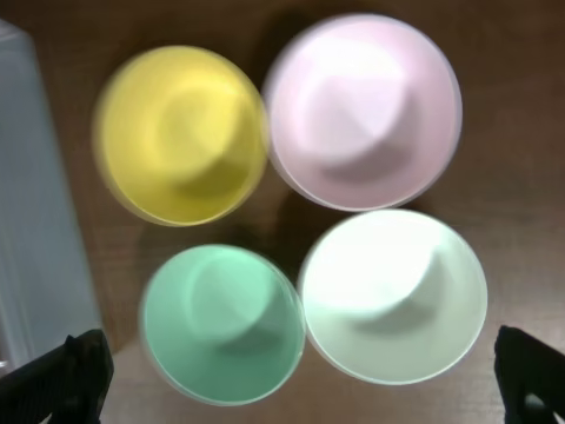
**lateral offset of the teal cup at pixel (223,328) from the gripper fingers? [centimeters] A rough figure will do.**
That's 6 cm left.

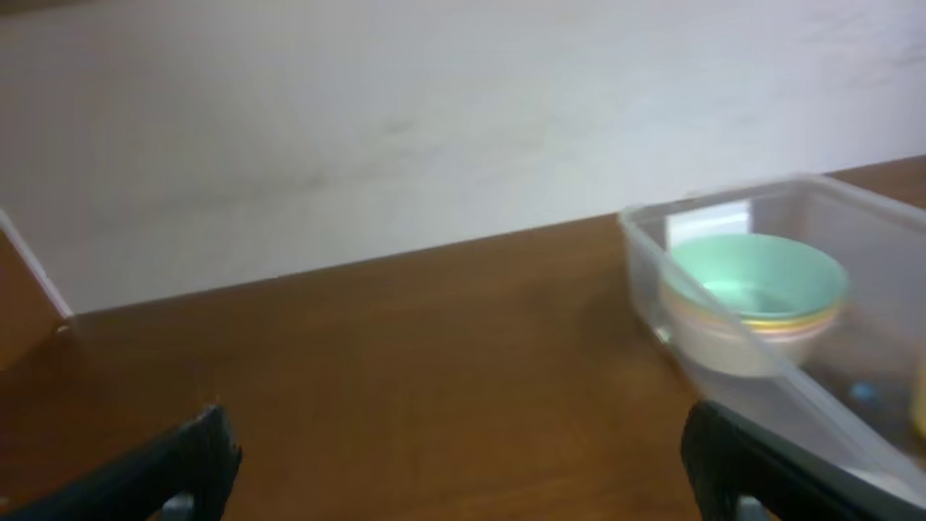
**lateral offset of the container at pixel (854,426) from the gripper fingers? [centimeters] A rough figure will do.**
That's 17 cm right.

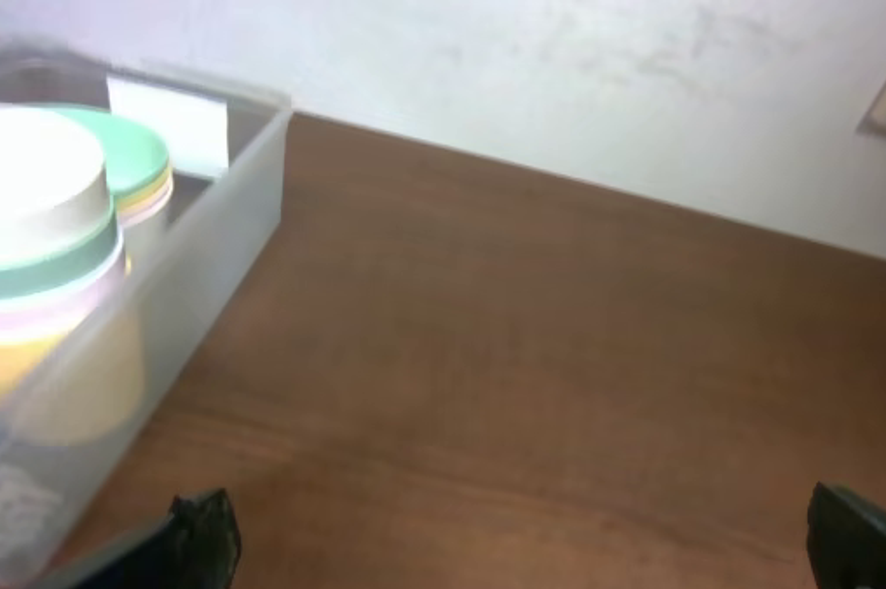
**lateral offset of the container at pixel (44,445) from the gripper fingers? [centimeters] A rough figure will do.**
That's 17 cm left.

